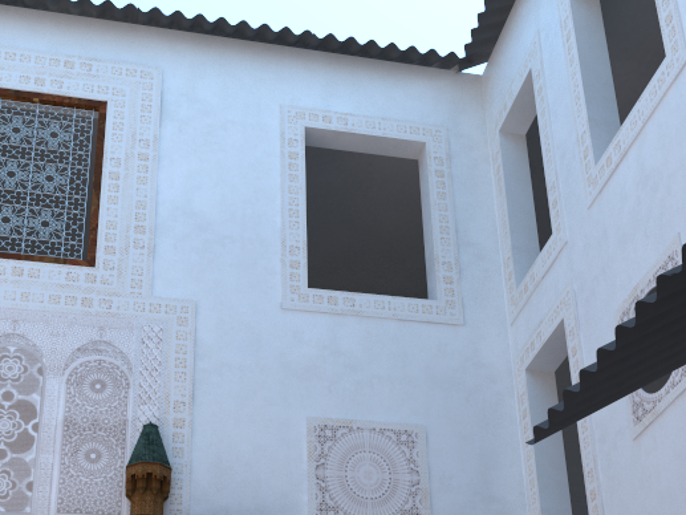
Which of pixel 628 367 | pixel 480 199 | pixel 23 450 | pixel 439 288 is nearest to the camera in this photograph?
pixel 628 367

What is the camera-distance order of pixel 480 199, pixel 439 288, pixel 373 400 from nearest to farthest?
1. pixel 373 400
2. pixel 439 288
3. pixel 480 199

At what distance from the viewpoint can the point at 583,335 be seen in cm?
481

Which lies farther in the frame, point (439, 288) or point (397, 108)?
point (397, 108)

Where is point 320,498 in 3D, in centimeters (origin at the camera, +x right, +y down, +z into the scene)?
(-10, 105, 500)

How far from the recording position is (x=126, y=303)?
534cm

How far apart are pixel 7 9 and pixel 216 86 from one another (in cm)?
110

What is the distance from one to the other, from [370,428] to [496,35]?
2.45m

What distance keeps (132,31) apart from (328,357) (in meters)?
2.07

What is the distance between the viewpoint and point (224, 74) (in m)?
6.22

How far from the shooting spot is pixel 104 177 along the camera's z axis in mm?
5697

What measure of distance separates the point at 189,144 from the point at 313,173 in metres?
1.51

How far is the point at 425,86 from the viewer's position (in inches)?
256

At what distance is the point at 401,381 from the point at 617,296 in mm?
1277

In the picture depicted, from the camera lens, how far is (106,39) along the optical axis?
618 cm

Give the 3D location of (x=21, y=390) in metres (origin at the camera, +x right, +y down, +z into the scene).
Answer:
(-1.37, 0.57, 4.99)

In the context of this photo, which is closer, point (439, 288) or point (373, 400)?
point (373, 400)

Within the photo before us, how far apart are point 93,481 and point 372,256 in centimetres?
362

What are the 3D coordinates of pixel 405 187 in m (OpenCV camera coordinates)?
(0.40, -0.43, 7.46)

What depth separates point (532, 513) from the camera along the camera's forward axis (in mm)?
5106

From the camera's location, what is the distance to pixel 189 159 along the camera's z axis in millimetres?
5875

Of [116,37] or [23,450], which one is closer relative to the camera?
[23,450]

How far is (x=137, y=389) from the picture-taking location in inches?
201
